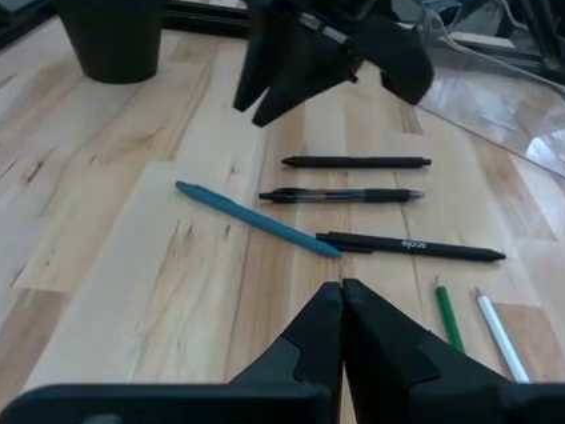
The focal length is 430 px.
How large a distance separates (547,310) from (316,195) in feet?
0.623

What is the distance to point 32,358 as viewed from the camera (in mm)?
232

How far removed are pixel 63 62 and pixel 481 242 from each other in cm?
49.2

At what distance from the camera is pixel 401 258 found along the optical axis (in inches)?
12.55

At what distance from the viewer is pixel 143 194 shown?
346mm

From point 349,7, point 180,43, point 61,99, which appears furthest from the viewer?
point 180,43

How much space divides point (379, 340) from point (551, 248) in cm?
34.1

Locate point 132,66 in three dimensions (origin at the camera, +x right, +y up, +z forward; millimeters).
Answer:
(-163, 159, 479)

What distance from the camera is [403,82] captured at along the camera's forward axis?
0.258 metres

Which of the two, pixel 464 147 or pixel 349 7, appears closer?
pixel 349 7

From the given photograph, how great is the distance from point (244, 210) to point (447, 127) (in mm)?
284

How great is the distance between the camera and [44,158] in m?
0.368

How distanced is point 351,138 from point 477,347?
250mm

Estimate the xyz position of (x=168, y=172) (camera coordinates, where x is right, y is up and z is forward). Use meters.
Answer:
(-0.096, 0.033, 0.371)

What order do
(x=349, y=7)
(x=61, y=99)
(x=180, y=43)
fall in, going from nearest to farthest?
(x=349, y=7) < (x=61, y=99) < (x=180, y=43)

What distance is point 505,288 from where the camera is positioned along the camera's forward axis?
304 mm

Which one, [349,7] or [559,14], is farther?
[559,14]

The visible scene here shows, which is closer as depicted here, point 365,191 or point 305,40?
point 305,40

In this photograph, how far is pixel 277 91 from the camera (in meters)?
0.304

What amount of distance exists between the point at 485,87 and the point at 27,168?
444mm

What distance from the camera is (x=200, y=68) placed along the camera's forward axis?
540mm

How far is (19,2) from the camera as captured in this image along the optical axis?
0.569 m

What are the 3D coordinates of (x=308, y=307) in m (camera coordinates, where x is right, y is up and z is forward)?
(0.005, -0.019, 0.086)
